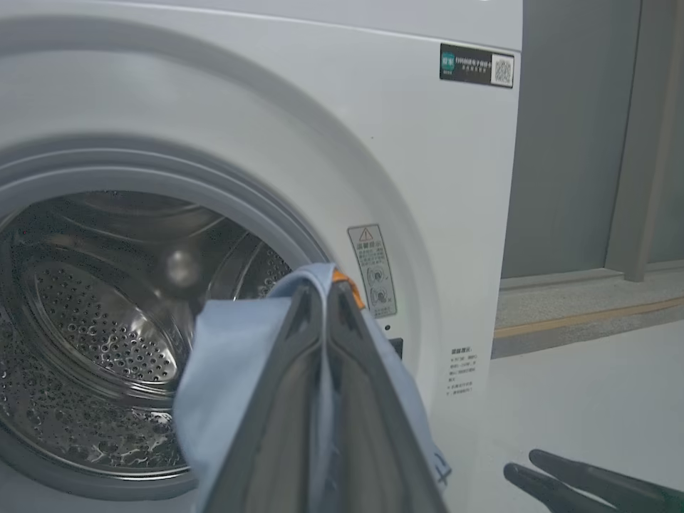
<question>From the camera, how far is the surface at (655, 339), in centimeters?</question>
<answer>148 centimeters</answer>
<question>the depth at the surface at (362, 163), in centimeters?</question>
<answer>27 centimeters</answer>
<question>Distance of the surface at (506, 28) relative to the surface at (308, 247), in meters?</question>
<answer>0.23 meters</answer>
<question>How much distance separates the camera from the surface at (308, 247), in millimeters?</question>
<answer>275 millimeters</answer>
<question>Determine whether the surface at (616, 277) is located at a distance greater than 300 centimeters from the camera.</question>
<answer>nope</answer>
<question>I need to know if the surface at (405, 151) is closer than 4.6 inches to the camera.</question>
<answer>nope</answer>
